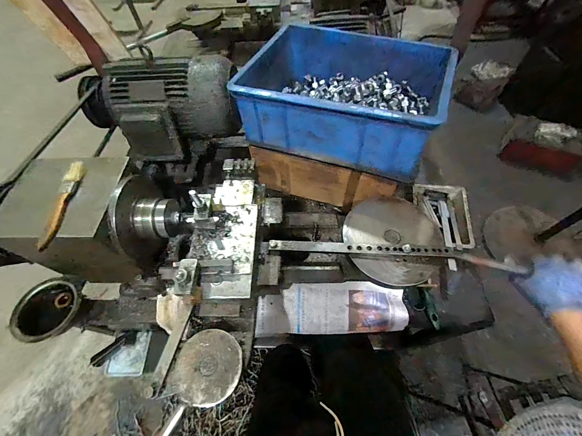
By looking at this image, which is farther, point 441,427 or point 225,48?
point 225,48

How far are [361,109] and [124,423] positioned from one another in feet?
4.768

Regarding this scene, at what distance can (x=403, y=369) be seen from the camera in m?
1.187

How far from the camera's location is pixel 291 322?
58.3 centimetres

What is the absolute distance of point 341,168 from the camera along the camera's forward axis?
1.975ft

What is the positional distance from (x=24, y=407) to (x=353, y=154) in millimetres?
1694

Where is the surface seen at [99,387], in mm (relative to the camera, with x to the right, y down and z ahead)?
(-856, 756, 1197)

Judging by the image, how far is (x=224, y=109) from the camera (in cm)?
63.4

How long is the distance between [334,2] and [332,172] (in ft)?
2.623

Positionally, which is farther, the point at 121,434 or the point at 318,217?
the point at 121,434

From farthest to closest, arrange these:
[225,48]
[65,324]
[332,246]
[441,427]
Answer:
[225,48] → [441,427] → [65,324] → [332,246]

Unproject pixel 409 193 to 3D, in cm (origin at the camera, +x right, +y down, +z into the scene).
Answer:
(31.7, -6.6, 71.5)

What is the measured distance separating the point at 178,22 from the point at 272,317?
118.7 centimetres

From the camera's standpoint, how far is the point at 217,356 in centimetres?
40.2

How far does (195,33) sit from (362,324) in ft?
4.183

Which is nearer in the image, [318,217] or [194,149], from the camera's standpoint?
[318,217]

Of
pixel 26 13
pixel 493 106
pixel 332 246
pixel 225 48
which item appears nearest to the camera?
pixel 332 246

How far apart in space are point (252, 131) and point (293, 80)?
24.5 centimetres

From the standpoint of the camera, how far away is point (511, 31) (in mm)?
2013

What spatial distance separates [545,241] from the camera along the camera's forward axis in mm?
1245

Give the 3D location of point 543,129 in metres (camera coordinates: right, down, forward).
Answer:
(1.505, -0.526, 1.597)

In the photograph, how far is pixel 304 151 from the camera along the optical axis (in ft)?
1.953

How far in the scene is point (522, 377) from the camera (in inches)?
44.68
